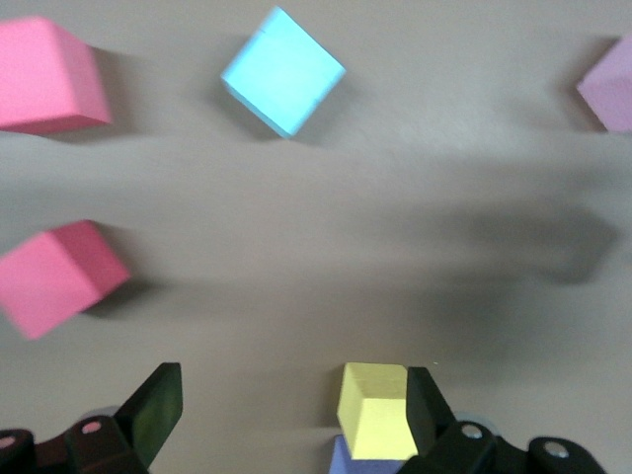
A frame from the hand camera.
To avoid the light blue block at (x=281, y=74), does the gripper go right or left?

right

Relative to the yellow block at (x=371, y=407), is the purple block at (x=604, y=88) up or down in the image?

up

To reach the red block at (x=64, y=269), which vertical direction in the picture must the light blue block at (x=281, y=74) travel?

down

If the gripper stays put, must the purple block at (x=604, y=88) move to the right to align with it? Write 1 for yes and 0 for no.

0

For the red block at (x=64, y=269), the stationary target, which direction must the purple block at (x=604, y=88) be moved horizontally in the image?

left

